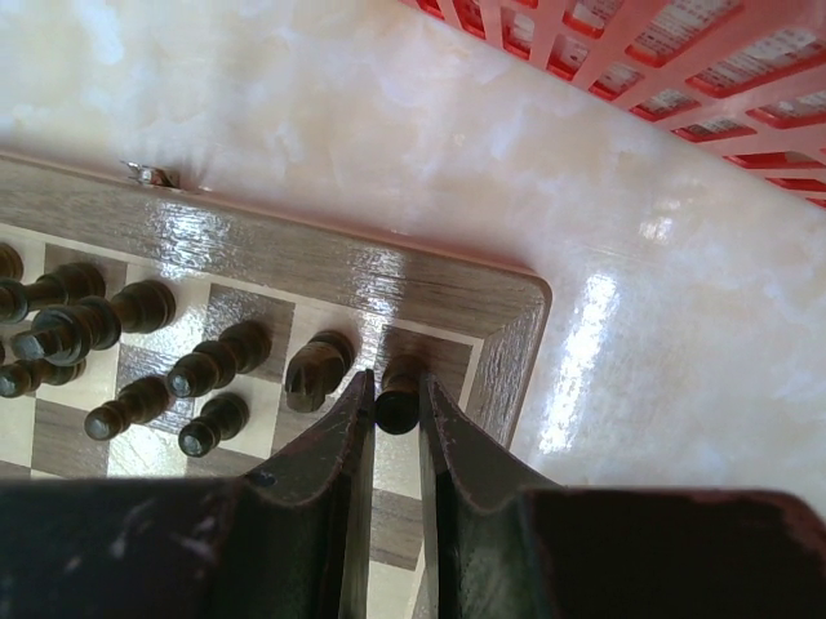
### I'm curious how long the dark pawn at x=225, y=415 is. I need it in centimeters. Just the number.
2.7

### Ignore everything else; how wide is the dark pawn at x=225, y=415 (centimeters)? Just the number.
1.2

